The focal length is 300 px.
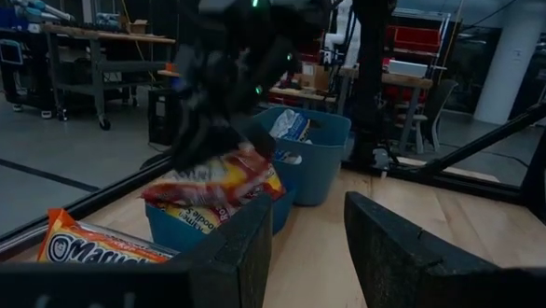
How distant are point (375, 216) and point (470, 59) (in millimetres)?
6031

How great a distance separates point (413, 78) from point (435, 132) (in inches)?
33.32

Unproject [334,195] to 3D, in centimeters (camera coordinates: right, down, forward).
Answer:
(12.1, 8.2, 59.0)

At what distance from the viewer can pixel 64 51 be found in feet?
11.995

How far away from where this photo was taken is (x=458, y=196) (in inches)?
25.91

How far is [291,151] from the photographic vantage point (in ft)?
1.608

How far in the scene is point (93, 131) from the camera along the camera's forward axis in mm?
3547

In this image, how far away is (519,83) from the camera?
4.696 m

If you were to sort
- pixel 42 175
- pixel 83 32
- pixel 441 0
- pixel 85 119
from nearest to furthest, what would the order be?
pixel 42 175
pixel 83 32
pixel 85 119
pixel 441 0

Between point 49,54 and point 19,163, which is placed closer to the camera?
point 19,163

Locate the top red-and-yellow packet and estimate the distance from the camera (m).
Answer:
[223, 182], 0.344 m

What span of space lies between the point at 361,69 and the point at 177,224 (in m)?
0.491

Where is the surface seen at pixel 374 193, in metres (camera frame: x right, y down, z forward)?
(0.212, 0.083, 0.621)

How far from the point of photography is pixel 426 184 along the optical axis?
700 mm

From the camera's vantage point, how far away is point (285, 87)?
326.5cm

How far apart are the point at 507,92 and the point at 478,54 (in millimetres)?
789

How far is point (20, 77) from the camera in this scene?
373.0 centimetres

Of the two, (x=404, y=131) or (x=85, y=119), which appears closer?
(x=404, y=131)
